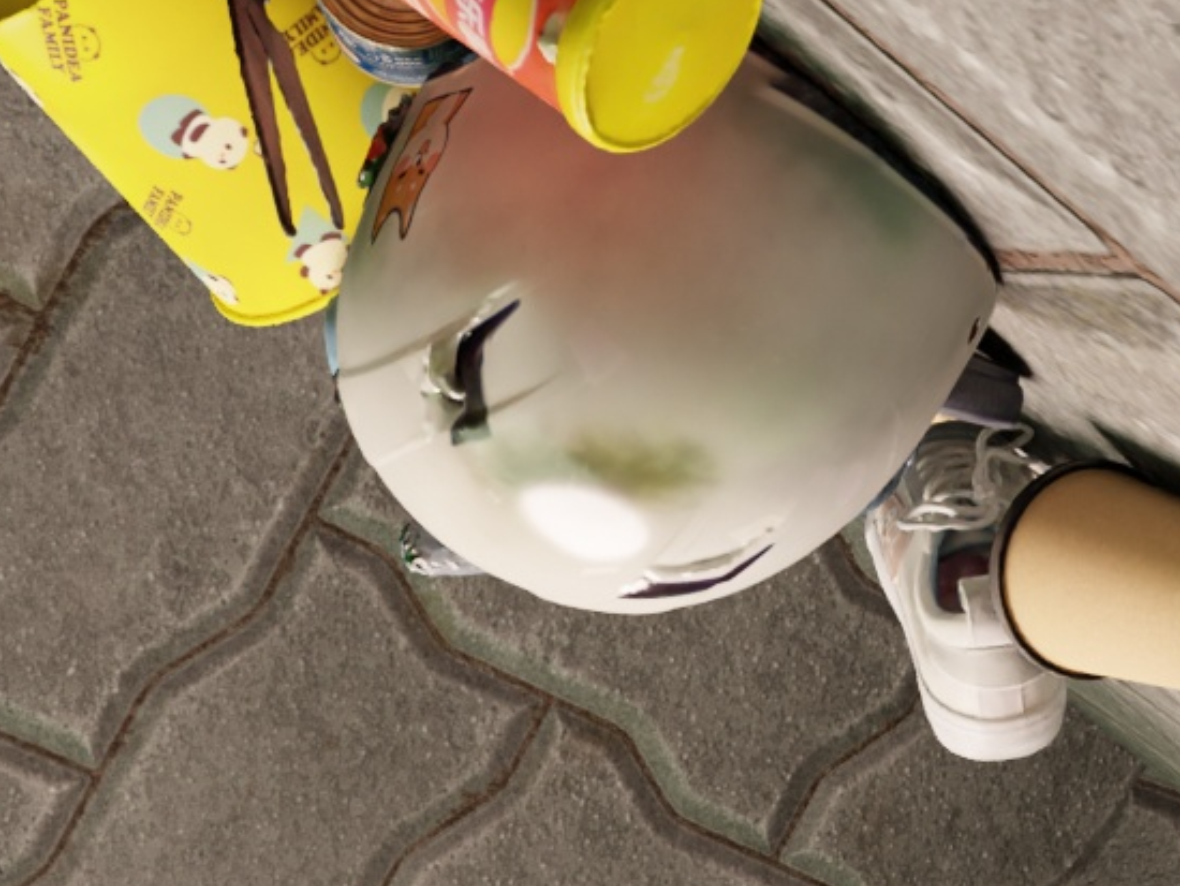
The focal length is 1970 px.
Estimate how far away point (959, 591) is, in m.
0.90
